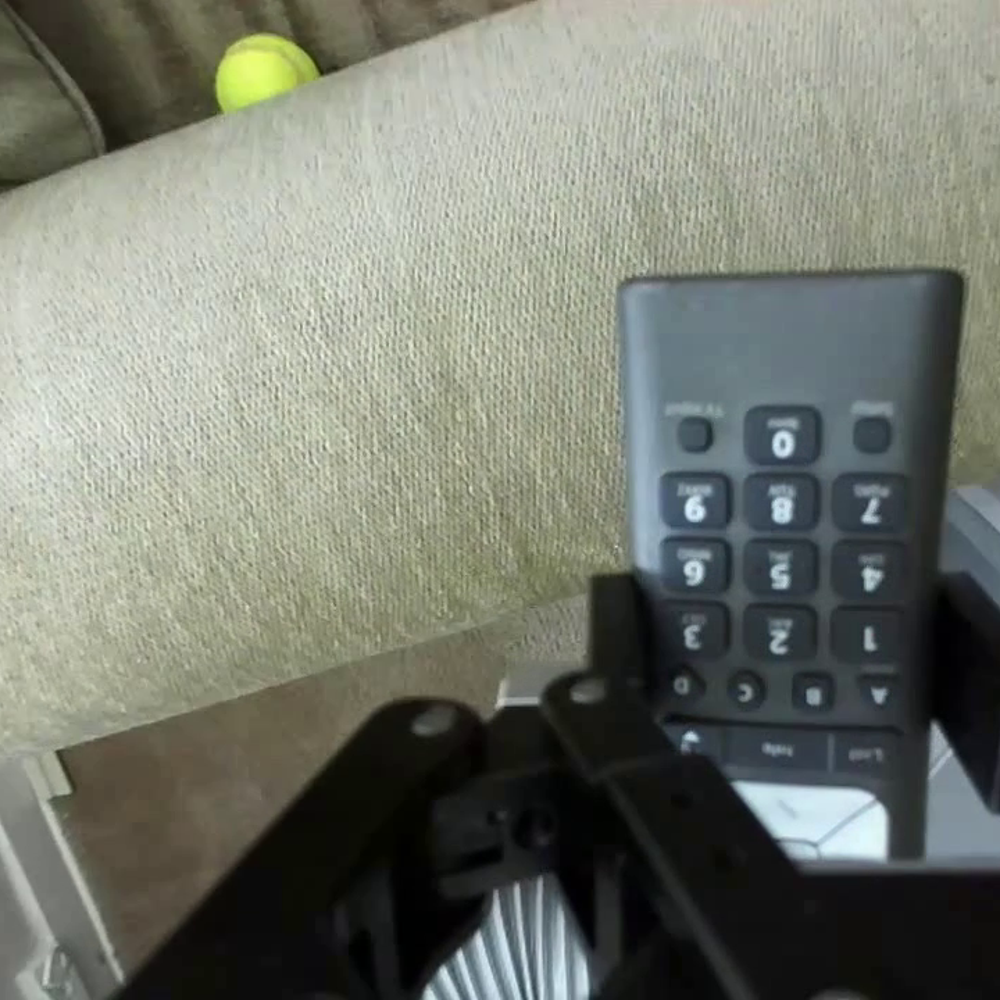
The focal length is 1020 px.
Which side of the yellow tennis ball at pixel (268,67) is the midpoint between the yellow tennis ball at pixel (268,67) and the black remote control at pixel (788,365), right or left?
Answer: right
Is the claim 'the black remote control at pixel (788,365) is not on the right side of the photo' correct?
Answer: no
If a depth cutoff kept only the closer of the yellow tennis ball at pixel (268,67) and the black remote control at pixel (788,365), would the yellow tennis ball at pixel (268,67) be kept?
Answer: no
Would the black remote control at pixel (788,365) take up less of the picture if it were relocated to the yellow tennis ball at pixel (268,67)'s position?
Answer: yes
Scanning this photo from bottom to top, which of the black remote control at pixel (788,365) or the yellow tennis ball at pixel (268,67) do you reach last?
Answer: the yellow tennis ball
